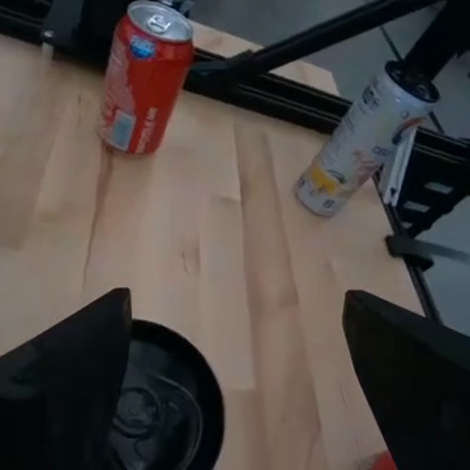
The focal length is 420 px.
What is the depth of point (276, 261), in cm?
39.6
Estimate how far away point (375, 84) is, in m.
0.364
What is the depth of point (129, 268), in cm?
33.4
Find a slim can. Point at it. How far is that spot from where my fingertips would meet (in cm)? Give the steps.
Where the fingertips would meet: at (246, 313), depth: about 11.0 cm
Slim can: at (150, 56), depth: about 32.4 cm
Ahead = object depth - fingertip depth = 32.4 - 11.0 = 21.4 cm
Right of the fingertips: about -5.4 cm
Down from the fingertips: about -16.0 cm
Distance = sqrt(ahead^2 + right^2 + down^2) = sqrt(21.4^2 + (-5.4)^2 + (-16.0)^2) = 27.3 cm
